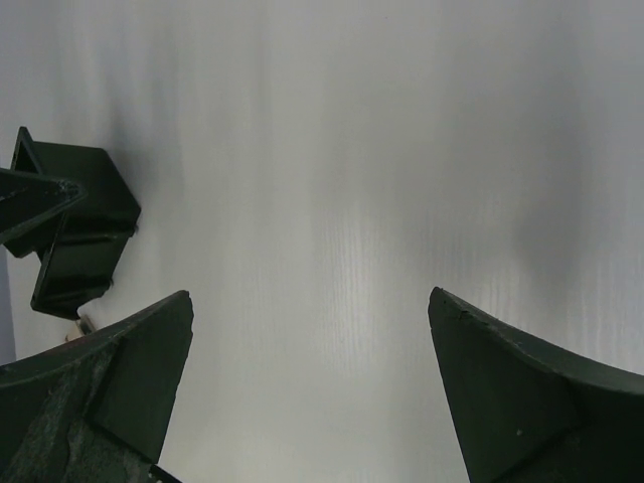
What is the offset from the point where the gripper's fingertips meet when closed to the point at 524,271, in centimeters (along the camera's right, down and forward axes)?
(10.7, -0.7, 5.0)

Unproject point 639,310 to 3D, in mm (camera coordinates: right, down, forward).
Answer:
(141, 29, 172)

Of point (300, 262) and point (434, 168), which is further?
point (300, 262)

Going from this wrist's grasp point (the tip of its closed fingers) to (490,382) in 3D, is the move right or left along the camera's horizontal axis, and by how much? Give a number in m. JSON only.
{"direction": "right", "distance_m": 0.046}

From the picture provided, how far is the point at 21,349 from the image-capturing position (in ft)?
2.221

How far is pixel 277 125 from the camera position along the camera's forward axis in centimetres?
28.8

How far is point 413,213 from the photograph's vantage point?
9.13 inches

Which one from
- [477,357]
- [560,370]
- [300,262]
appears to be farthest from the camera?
[300,262]

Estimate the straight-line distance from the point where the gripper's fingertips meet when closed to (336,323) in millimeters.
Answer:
128

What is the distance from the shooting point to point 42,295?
39.0 centimetres

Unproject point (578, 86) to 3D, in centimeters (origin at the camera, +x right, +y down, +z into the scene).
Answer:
(11.8, -7.3, 17.9)

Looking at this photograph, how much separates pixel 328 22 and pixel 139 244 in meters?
0.293

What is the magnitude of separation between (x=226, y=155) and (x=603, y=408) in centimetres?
30.6

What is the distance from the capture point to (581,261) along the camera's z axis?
18.4cm

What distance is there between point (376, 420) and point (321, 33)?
25.8 centimetres

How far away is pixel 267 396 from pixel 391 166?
208 mm

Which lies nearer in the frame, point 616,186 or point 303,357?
point 616,186

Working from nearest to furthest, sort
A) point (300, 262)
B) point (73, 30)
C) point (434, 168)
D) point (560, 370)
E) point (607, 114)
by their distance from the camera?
point (560, 370) < point (607, 114) < point (434, 168) < point (300, 262) < point (73, 30)

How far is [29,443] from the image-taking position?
0.063 m

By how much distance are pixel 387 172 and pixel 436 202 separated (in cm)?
3.6

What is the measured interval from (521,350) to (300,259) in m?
0.206

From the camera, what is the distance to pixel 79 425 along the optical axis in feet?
0.252

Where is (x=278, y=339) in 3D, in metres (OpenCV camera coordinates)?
(-0.034, 0.073, 0.306)

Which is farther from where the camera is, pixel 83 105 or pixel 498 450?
pixel 83 105

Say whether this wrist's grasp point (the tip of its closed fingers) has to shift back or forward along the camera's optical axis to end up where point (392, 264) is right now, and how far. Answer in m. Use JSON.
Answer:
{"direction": "forward", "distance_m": 0.094}

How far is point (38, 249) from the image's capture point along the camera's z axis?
361 millimetres

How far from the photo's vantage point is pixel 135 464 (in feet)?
0.330
